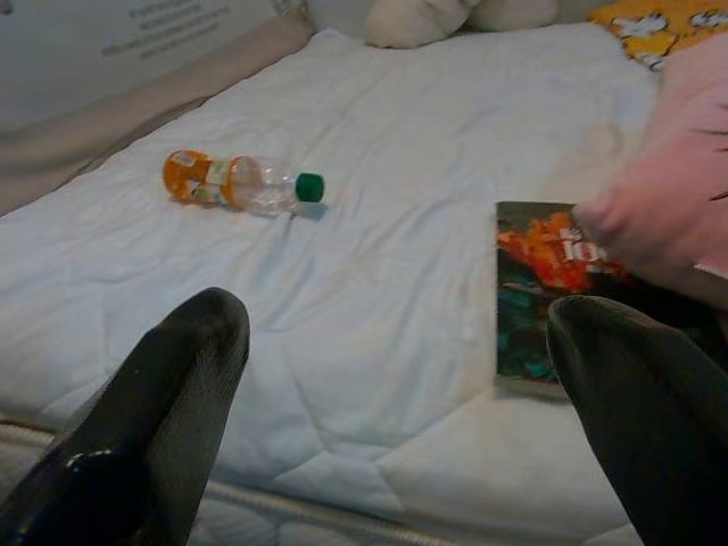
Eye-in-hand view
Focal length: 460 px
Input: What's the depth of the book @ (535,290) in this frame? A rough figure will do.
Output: 0.34m.
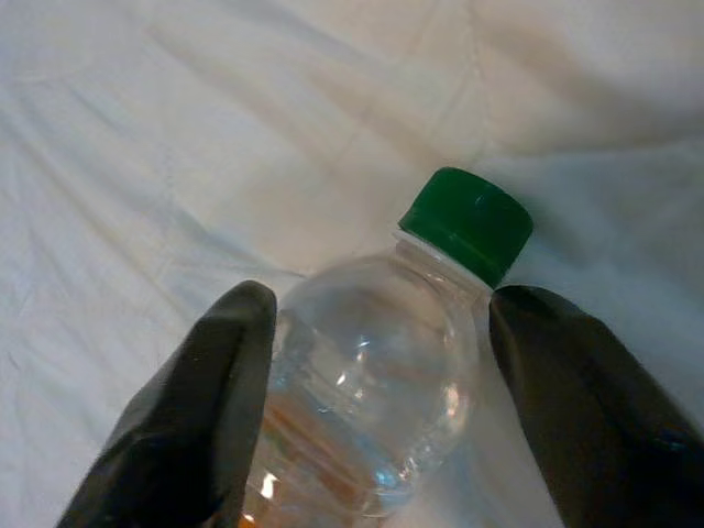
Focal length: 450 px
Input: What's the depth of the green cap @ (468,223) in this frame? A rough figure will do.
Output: 0.09m.
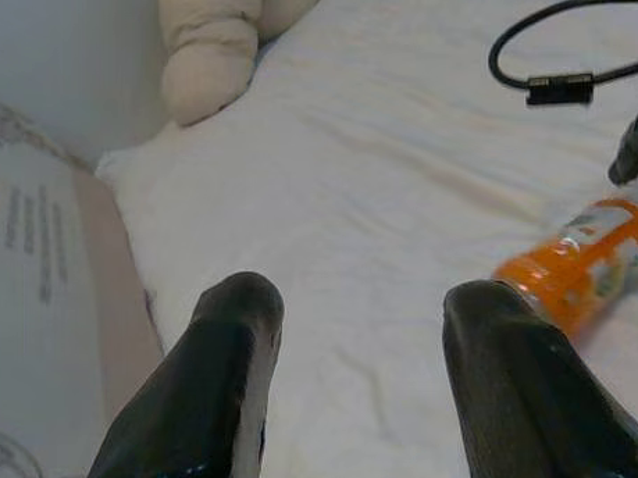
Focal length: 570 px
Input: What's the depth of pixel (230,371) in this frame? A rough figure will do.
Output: 0.07m.
